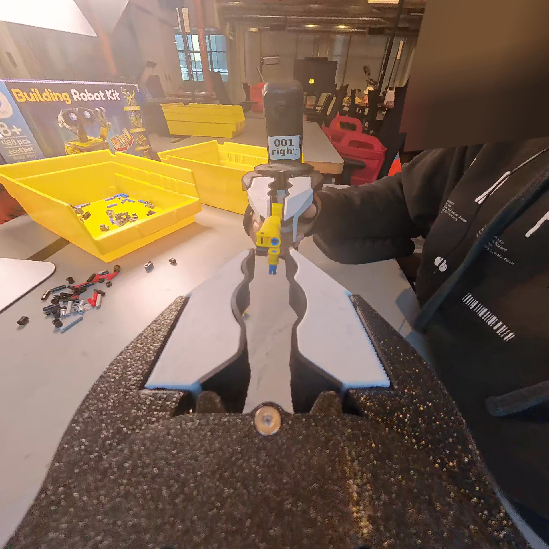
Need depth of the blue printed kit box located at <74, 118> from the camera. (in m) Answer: 0.493 meters
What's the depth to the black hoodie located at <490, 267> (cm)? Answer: 20.7 centimeters
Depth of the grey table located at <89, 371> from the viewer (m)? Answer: 0.231 meters
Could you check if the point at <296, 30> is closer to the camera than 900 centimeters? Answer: yes
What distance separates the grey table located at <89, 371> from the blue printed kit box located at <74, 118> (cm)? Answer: 55.9 centimeters
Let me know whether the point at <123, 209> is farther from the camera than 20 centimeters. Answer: yes
